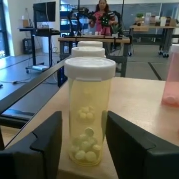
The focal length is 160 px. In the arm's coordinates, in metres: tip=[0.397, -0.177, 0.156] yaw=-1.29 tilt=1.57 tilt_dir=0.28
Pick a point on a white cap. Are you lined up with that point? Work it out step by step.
White cap: at (90, 69)
Spot straight below the gripper: (86, 116)
Gap right in the picture ≈ 0.000 m
Gap up in the picture ≈ -0.020 m (measured in the arm's xy plane; from this camera angle, the point appears above the landing spot)
Picture right, in the arm's axes = (cos(yaw), sin(yaw)) = (cos(-1.29), sin(-1.29)) = (0.277, -0.961)
Picture up, in the arm's axes = (-sin(yaw), cos(yaw)) = (0.961, 0.277)
Move = gap right × picture right + gap up × picture up = 0.000 × (0.277, -0.961) + (-0.020) × (0.961, 0.277) = (-0.019, -0.006) m
Goal = tip + move = (0.397, -0.177) + (-0.019, -0.006) = (0.378, -0.183) m
Distance to move = √((-0.019)² + (-0.006)²) = 0.01992 m
Lined up (within 0.02 m)? 0.01992 < 0.02, so yes
